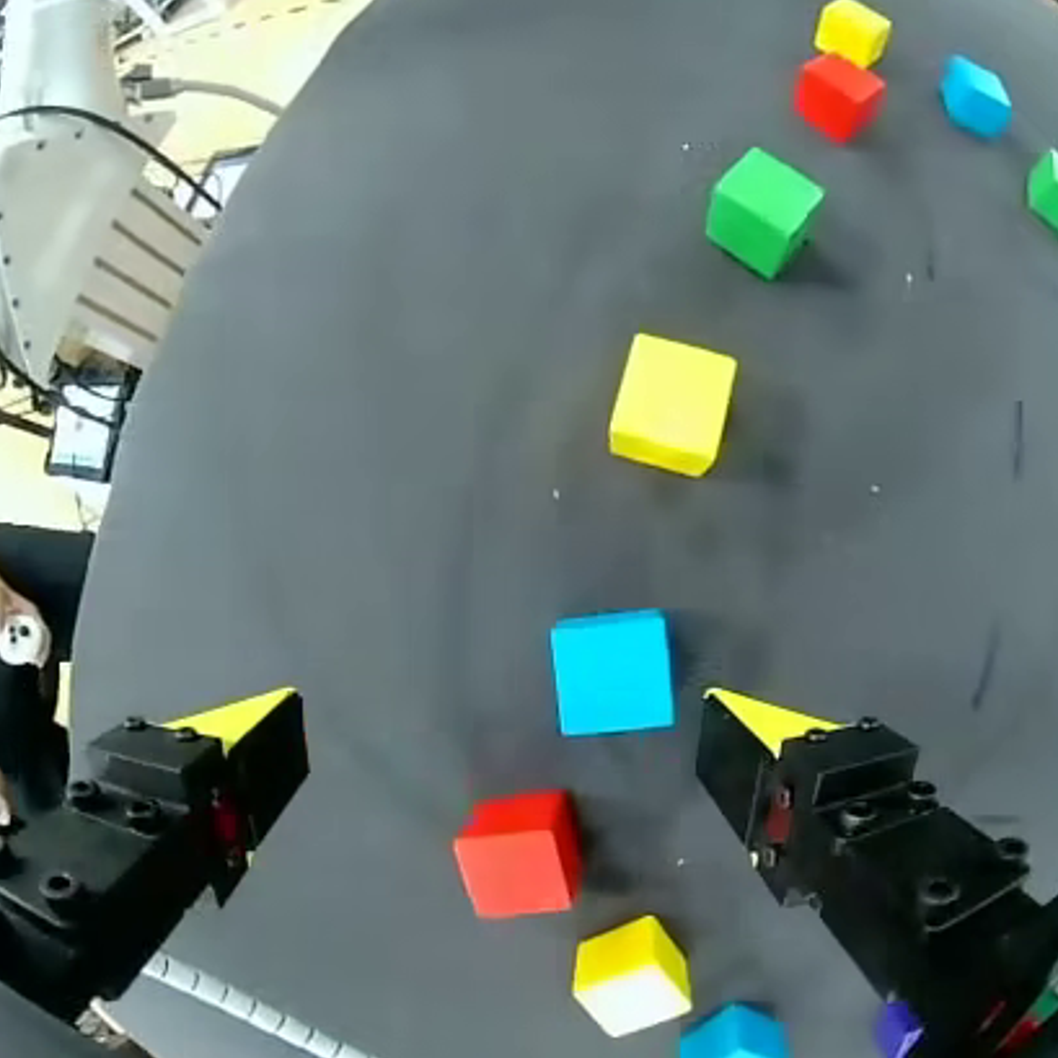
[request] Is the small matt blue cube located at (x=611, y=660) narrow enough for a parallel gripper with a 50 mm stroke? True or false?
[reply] true
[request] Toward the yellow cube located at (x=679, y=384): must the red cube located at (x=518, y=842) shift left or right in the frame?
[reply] right
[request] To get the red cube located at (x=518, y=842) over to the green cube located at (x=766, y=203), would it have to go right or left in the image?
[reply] right
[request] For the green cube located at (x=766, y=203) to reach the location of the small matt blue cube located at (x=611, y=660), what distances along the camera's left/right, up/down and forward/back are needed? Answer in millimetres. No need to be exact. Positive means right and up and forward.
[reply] -56, -137, -8
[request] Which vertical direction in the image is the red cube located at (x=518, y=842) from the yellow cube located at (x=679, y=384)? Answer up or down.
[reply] down
